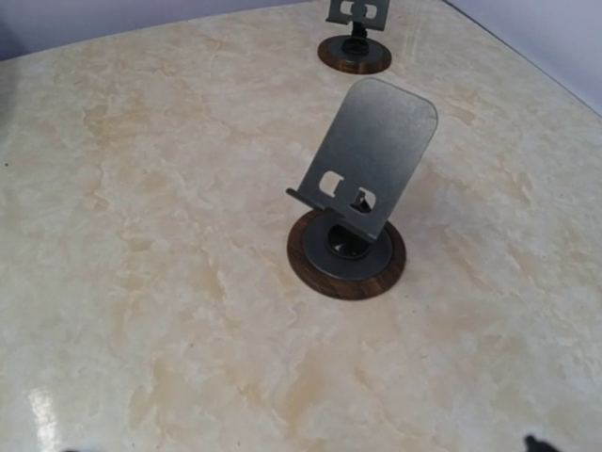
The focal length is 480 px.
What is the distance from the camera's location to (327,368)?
312mm

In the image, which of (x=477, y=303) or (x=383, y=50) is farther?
(x=383, y=50)

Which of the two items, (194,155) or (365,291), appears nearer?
(365,291)

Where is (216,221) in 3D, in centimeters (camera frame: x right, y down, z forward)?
(-6.5, -0.4, 39.2)

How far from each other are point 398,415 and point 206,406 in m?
0.12

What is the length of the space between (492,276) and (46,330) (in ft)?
1.12

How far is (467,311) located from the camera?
1.137 feet

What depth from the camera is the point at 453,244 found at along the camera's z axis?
38.9cm

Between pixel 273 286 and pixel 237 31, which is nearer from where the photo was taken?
pixel 273 286

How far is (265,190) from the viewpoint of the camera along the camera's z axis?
0.42 metres

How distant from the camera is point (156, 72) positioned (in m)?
0.54

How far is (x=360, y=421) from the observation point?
0.29 m

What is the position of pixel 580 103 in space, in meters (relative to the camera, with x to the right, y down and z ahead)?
(0.370, -0.160, 0.560)

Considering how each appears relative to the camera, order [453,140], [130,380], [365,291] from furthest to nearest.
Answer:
[453,140], [365,291], [130,380]

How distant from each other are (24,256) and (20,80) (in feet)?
0.97

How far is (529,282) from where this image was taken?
366 mm

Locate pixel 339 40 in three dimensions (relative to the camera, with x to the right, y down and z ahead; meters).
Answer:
(0.055, -0.238, 0.592)

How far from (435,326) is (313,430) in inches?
4.66

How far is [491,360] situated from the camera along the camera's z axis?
0.32 m

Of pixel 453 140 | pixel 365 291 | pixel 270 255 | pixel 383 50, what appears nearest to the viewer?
pixel 365 291

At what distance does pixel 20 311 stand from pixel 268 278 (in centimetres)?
18.9

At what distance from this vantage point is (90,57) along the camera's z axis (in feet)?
1.86

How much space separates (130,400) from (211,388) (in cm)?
5.3
